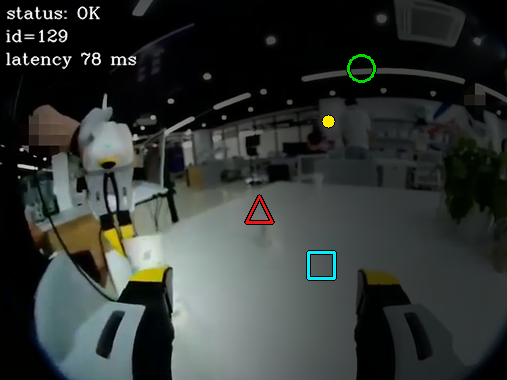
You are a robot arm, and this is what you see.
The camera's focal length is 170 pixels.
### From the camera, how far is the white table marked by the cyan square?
33.7cm

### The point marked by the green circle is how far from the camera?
221.8cm

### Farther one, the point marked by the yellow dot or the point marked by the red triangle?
the point marked by the yellow dot

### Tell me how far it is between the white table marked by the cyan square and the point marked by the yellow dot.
316.3cm

